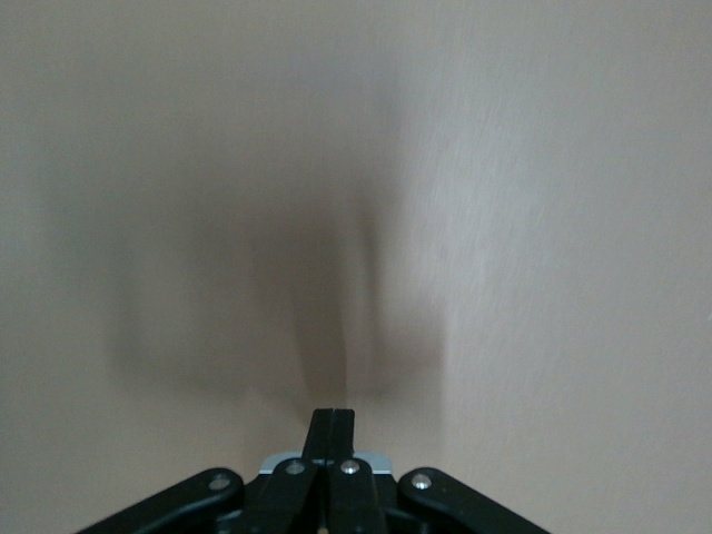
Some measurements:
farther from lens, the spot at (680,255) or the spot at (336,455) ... spot at (680,255)
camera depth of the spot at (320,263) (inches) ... 6.1
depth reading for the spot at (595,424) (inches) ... 6.4
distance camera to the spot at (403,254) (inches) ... 6.0
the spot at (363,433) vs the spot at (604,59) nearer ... spot at (604,59)
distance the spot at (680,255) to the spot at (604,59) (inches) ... 2.8
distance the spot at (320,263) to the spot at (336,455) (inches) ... 2.5
